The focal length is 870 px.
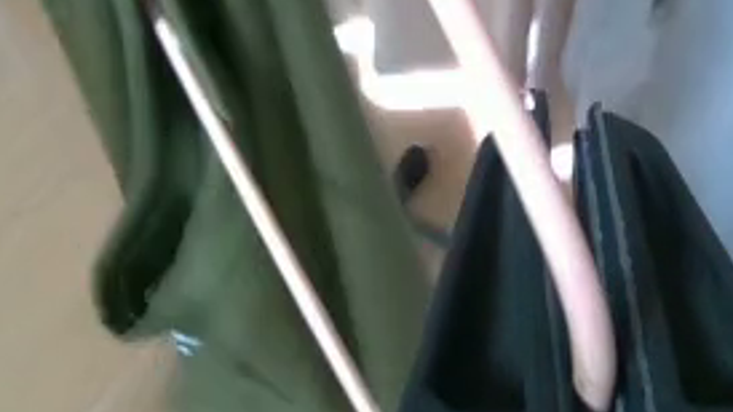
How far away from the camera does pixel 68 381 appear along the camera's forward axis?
119.4cm

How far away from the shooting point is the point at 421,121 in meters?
1.301

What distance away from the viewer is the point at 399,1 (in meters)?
1.240

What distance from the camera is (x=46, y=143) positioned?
54.08 inches

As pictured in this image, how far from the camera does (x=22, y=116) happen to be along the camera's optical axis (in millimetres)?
1400

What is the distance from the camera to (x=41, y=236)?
1300 mm

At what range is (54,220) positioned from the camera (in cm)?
131.1

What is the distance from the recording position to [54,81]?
4.695 feet

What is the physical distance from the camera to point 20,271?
127.9cm

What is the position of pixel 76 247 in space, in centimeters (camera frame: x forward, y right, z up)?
(128.9, -39.7, -5.6)
